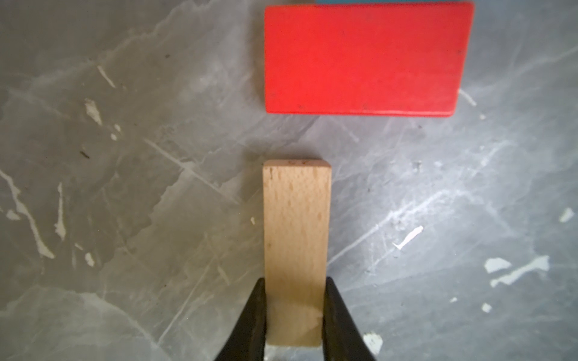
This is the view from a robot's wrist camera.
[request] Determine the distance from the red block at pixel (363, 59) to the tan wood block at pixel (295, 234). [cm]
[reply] 5.9 cm.
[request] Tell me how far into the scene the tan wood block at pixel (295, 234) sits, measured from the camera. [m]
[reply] 0.076 m.
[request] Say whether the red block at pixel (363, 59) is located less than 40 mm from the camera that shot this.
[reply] No.
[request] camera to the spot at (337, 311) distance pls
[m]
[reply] 0.072 m.
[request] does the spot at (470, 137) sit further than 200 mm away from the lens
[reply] No.
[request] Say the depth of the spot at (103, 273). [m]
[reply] 0.110 m.
